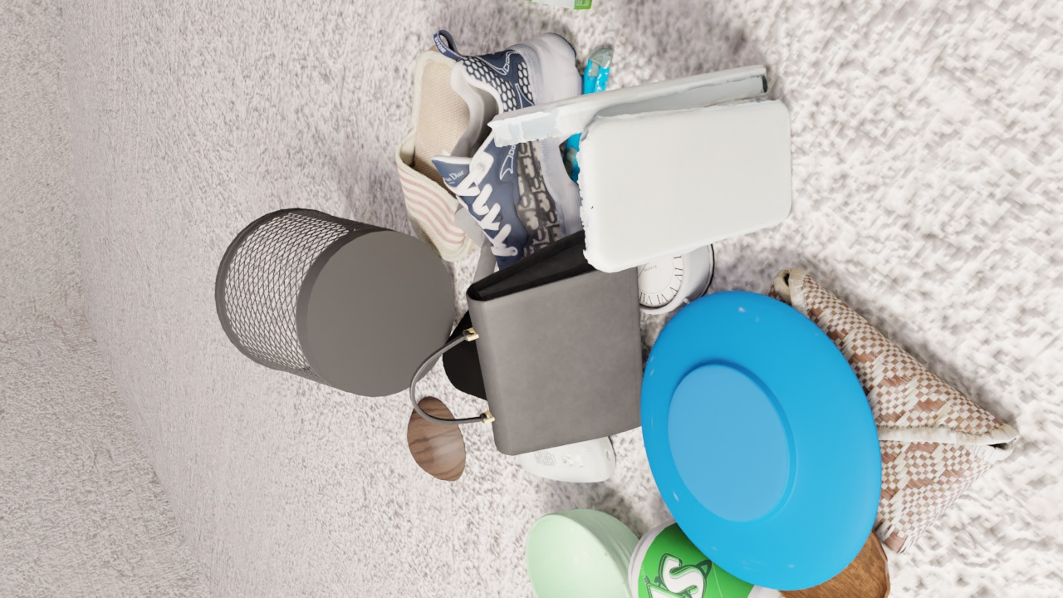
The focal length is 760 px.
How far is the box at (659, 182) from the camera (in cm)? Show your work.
Opposite edges: (494, 140), (766, 79)
Real size parallel to the image plane ~ 19.1 cm
Size in the image = sqrt((766 - 494)**2 + (140 - 79)**2) = 279 px
Depth = focal length * real size / size in the image = 760 * 19.1 / 279 = 52.0 cm
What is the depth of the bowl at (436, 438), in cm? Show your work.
Opposite edges: (419, 401), (460, 477)
Real size parallel to the image plane ~ 11.5 cm
Size in the image = sqrt((460 - 419)**2 + (477 - 401)**2) = 86 px
Depth = focal length * real size / size in the image = 760 * 11.5 / 86 = 101.6 cm
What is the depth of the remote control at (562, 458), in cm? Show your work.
Opposite edges: (524, 468), (614, 450)
Real size parallel to the image plane ~ 9.6 cm
Size in the image = sqrt((614 - 524)**2 + (468 - 450)**2) = 92 px
Depth = focal length * real size / size in the image = 760 * 9.6 / 92 = 79.3 cm
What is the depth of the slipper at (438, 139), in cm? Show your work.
Opposite edges: (434, 49), (439, 254)
Real size parallel to the image plane ~ 21.5 cm
Size in the image = sqrt((439 - 434)**2 + (254 - 49)**2) = 205 px
Depth = focal length * real size / size in the image = 760 * 21.5 / 205 = 79.7 cm
